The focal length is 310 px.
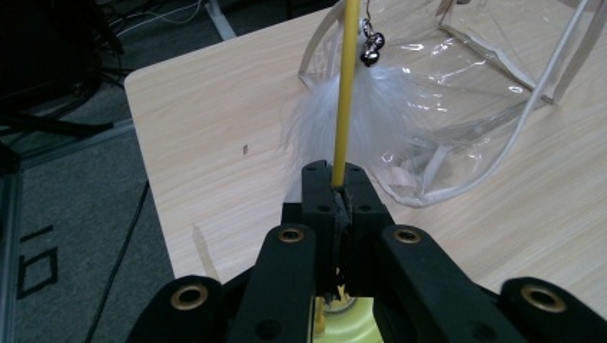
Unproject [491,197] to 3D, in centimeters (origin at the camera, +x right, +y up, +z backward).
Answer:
(19.2, -2.7, -31.6)

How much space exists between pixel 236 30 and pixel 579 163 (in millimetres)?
1606

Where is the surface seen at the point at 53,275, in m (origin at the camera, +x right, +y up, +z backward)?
(-0.752, -0.311, -0.927)

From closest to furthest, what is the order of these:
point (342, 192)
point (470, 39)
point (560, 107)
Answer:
1. point (342, 192)
2. point (560, 107)
3. point (470, 39)

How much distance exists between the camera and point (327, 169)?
123 millimetres

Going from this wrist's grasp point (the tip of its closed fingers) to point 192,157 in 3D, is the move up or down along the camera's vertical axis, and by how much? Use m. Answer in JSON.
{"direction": "up", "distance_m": 0.024}

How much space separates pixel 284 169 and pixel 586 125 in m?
0.357

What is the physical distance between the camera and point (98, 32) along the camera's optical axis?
1.478m

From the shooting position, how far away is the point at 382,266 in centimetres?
7.2

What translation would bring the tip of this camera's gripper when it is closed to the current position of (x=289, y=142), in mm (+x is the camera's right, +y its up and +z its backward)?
(-26, 42, -254)

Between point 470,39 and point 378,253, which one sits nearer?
point 378,253

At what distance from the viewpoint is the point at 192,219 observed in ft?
1.039

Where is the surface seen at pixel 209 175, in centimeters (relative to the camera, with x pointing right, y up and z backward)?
(-10.5, -0.4, -34.7)

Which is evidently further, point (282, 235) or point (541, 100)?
point (541, 100)

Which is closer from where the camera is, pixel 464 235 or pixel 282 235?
pixel 282 235

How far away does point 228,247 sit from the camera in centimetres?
29.8

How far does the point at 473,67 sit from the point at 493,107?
0.075 m

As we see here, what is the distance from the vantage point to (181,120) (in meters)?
0.395

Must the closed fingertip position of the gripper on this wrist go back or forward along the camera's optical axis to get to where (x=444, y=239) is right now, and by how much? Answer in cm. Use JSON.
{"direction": "forward", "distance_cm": 18.1}

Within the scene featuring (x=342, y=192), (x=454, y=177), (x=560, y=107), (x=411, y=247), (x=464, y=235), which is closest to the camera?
(x=411, y=247)

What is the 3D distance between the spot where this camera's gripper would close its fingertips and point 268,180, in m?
0.230

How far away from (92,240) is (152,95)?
79.8 cm

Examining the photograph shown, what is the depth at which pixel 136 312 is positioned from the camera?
858 millimetres

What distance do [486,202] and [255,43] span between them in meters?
0.385

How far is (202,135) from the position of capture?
1.243ft

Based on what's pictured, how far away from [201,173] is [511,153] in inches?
13.69

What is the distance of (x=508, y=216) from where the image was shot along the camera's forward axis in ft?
0.997
